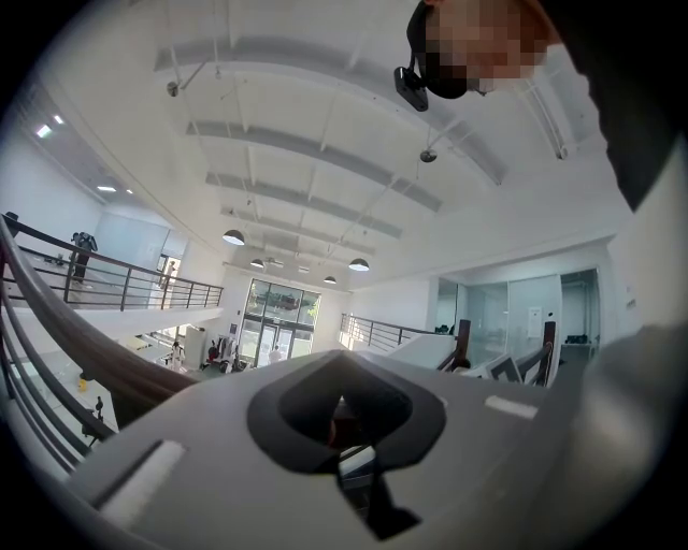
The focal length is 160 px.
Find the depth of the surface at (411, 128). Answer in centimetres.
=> Its depth is about 161.5 cm.
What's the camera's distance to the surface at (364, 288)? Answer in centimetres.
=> Close to 550.6 cm.
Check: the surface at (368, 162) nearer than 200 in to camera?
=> Yes
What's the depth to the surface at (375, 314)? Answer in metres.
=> Its depth is about 4.835 m.
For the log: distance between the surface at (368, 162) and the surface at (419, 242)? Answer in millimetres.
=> Roughly 2079 mm.
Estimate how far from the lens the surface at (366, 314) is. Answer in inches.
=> Estimated at 210.2 in.
